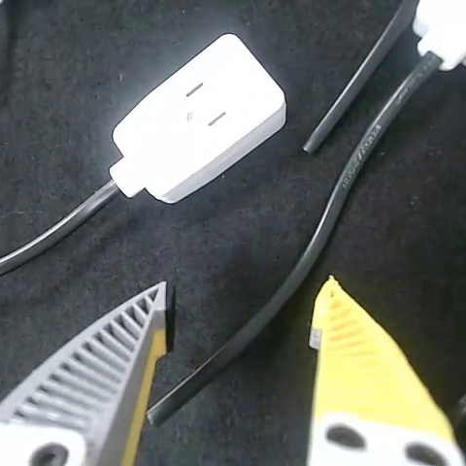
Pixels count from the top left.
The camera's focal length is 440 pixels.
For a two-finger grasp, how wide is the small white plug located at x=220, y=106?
0.03 metres
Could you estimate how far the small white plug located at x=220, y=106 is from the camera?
0.13 metres
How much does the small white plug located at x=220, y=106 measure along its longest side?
0.06 metres
